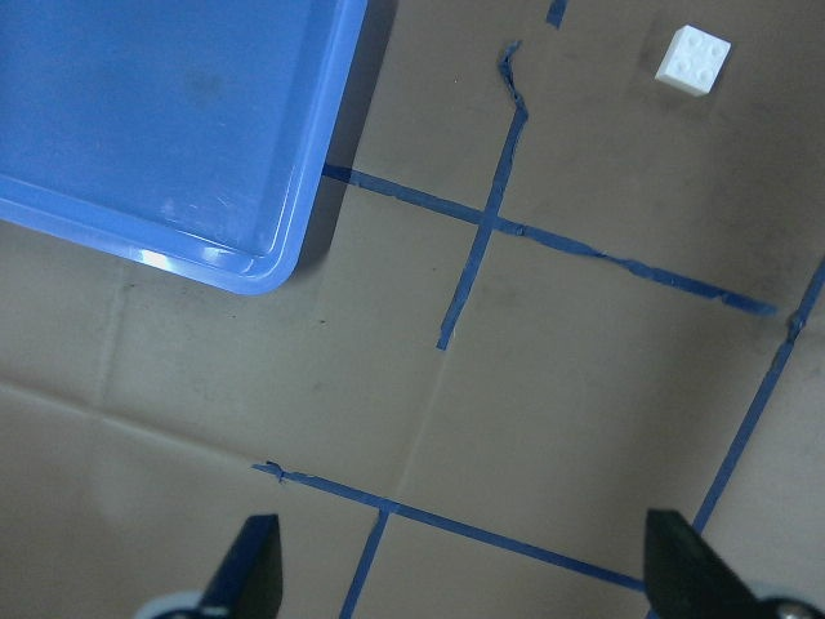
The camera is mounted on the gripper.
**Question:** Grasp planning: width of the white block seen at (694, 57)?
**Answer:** 3.5cm

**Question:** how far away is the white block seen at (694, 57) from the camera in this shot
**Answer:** 37.9cm

